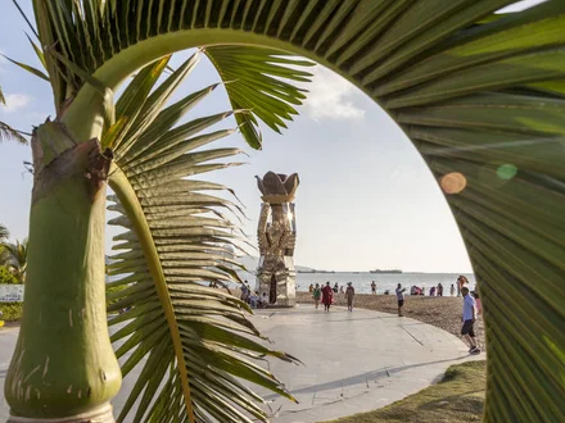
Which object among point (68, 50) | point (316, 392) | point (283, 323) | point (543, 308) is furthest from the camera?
point (283, 323)

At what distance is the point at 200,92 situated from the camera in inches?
61.9

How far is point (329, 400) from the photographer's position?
665 centimetres

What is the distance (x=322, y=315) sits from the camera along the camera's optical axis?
19.7m

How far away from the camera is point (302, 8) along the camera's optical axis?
897 mm

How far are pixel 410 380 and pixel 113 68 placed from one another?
7.65 metres

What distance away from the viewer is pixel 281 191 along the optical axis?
24458mm

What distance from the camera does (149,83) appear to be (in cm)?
141

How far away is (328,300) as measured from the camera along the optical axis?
22.6 m

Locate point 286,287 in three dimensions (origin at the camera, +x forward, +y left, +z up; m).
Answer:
(24.45, -0.22, -3.73)

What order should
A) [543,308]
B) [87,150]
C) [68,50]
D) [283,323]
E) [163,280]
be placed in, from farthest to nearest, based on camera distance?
1. [283,323]
2. [163,280]
3. [68,50]
4. [87,150]
5. [543,308]

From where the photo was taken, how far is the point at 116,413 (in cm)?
621

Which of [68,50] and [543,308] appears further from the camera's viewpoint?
[68,50]

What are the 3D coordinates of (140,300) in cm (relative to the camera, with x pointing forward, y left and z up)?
(174, 49, -31)

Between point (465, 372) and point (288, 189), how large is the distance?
679 inches

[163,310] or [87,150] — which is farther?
[163,310]

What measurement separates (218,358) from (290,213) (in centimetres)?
2365

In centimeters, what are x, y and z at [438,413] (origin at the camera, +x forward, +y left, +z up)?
(563, -175, -228)

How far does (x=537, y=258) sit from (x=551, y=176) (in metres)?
0.09

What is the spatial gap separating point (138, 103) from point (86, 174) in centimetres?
46

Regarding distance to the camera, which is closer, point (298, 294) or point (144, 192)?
point (144, 192)

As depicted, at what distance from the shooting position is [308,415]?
5.93 metres

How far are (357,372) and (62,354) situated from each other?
8.02 m
